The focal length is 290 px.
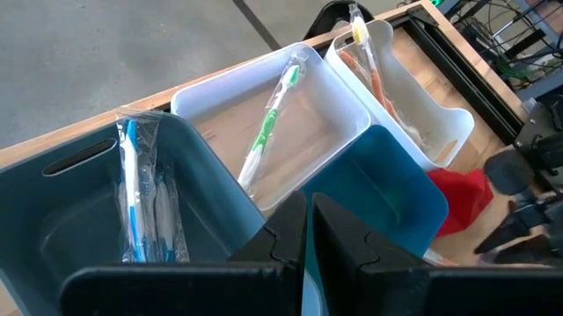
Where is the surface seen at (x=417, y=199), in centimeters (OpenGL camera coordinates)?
(15.9, -4.7, -33.6)

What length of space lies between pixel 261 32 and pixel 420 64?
134.1 cm

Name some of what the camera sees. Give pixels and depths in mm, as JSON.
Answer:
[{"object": "green-handled brush", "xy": [268, 118], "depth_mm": 317}]

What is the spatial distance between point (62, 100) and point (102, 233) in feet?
3.772

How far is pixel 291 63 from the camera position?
1.104ft

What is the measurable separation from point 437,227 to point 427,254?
3.00 inches

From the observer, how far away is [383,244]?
0.066 m

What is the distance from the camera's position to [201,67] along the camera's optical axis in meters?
1.409

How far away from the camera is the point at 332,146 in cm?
36.4

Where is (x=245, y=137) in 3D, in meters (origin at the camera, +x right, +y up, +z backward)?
(-0.042, 0.026, -0.321)

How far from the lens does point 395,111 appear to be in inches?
15.14

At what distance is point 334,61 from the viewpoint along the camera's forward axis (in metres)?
0.324

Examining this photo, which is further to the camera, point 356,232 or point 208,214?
point 208,214

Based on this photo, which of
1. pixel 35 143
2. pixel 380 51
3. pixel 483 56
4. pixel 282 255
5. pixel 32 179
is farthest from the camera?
pixel 483 56

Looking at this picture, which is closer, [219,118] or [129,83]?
[219,118]

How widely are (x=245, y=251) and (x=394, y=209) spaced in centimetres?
33.6

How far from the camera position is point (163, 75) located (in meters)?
1.307

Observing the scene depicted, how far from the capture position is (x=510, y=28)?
2277 millimetres
